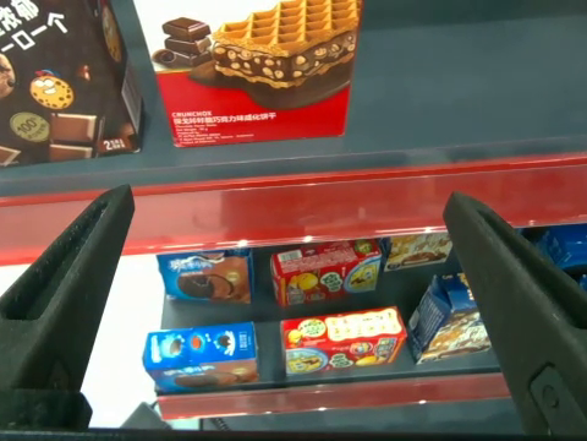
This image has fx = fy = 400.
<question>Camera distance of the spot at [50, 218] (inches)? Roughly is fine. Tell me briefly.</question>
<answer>The camera is 8 inches from the spot at [50, 218].</answer>
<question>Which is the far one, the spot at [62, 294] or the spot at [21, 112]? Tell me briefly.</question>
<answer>The spot at [21, 112], it's more distant.</answer>
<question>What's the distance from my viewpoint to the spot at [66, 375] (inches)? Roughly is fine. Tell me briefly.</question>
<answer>It's 3 inches away.</answer>
